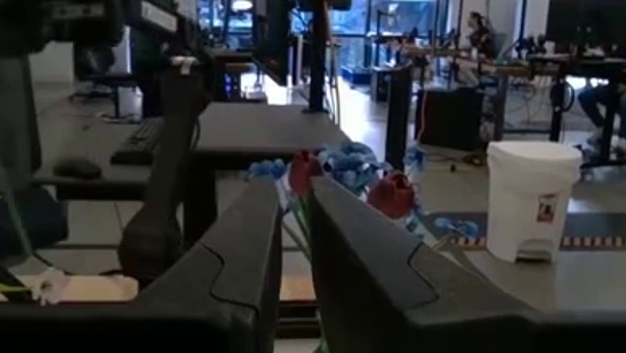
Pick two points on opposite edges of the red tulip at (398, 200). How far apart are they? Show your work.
Physical size ≈ 3.5 cm
Edges: (380, 182), (409, 211)
Size in pixels = √((409 - 380)² + (211 - 182)²) = 41 px
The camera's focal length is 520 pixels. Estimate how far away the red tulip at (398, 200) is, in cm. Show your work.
Distance = focal length × physical size / size in pixels = 520 × 3.5 / 41 = 44.4 cm
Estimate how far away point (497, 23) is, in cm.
587.4
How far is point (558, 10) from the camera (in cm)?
458.2
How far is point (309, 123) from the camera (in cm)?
154.6
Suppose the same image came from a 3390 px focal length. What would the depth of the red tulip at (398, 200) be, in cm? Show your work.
Distance = focal length × physical size / size in pixels = 3390 × 3.5 / 41 = 289.4 cm
